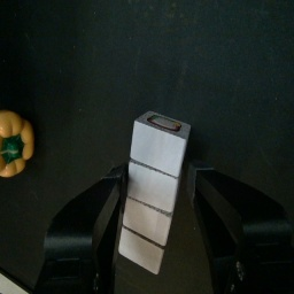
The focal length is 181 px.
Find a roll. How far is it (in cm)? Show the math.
Position in the image: (155, 206)
Edges: (128, 187), (176, 197)
Span in the image = √((176 - 128)² + (197 - 187)²) = 49 px
True span ≈ 3.4 cm
Depth = focal length × true span / span in the image = 181 × 3.4 / 49 = 12.6 cm
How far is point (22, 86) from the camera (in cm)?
19.2
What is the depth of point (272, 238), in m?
0.07
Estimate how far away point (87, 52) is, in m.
0.16
